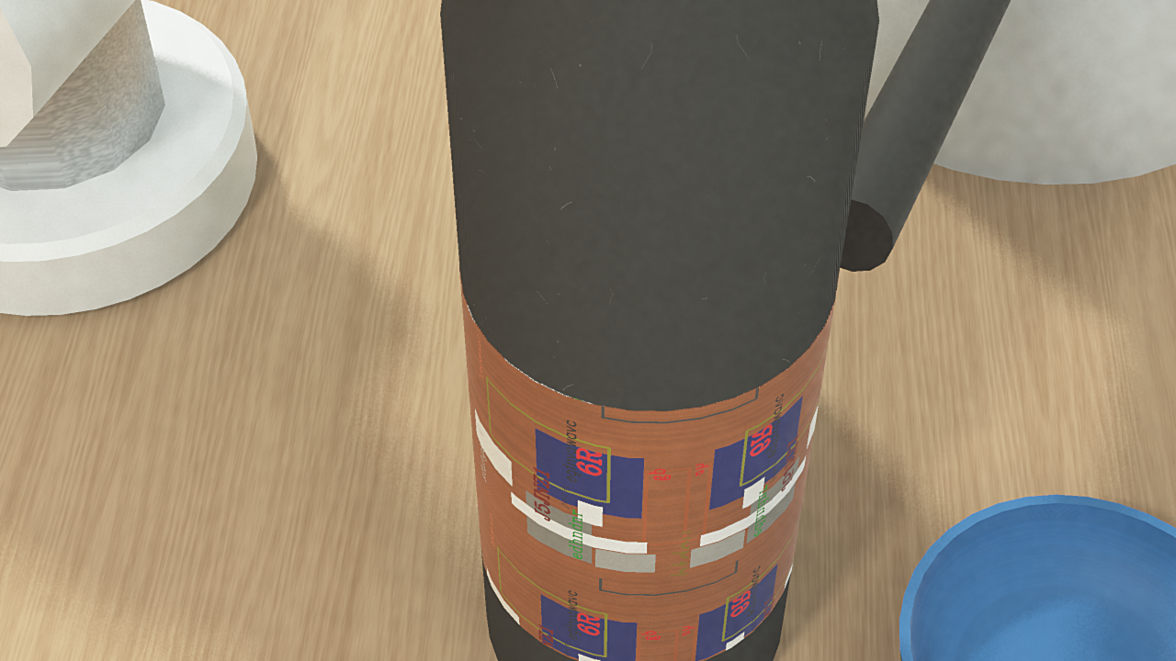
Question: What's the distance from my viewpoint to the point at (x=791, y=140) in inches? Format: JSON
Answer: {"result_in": 14}

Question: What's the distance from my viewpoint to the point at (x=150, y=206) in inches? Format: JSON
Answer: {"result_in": 24}

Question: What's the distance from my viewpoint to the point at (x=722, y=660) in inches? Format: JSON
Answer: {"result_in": 20}

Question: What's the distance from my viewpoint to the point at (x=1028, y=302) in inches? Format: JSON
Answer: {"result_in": 25}

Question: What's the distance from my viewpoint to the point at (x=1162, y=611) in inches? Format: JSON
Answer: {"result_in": 21}

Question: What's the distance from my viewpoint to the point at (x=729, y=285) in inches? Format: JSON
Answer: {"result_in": 15}

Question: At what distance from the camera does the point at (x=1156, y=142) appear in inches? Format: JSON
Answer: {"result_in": 26}

